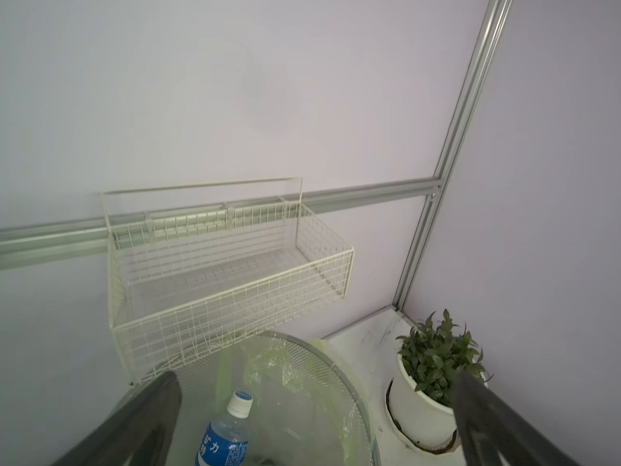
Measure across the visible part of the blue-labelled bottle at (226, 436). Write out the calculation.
Actual span ~ 5.5 cm
Edge pixels: (206, 429), (247, 443)
Span in the image = sqrt((247 - 206)**2 + (443 - 429)**2) = 43 px
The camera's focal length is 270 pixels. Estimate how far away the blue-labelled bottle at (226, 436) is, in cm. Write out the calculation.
Distance = focal length * actual span / span in the image = 270 * 5.5 / 43 = 34.5 cm
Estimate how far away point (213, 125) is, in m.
0.348
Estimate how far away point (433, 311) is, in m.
0.814
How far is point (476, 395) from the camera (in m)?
0.082
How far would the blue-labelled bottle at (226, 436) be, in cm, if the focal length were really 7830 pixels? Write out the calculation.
Distance = focal length * actual span / span in the image = 7830 * 5.5 / 43 = 1001.5 cm
